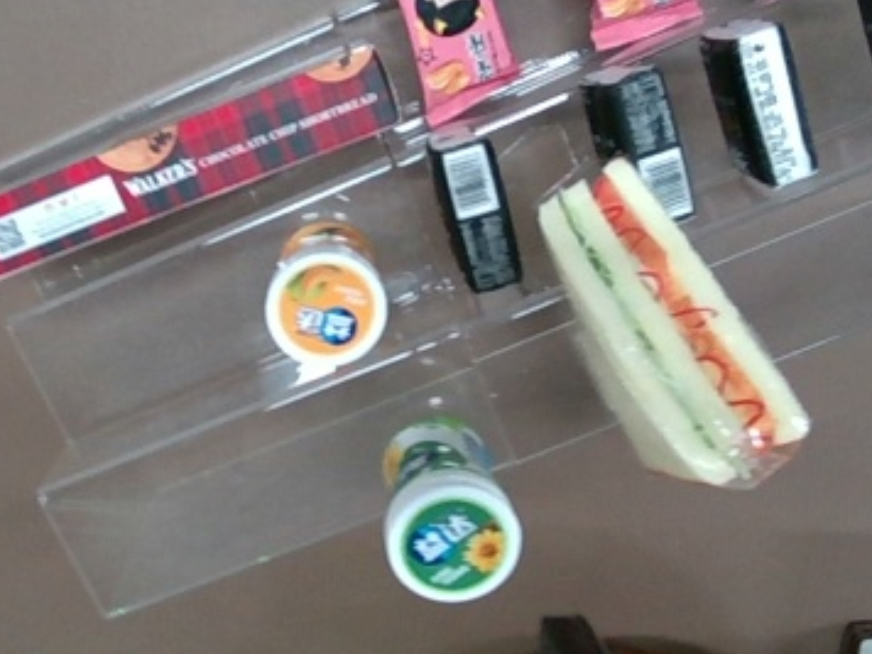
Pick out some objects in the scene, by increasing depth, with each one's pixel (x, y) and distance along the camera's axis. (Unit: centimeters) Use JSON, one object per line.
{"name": "wrapped sandwich", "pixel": [665, 346], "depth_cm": 38.4}
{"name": "white bottle green label", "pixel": [456, 545], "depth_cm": 39.2}
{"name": "small black box", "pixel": [750, 69], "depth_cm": 42.9}
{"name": "small black box", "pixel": [628, 109], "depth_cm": 43.3}
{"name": "small black box", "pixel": [466, 177], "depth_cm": 44.2}

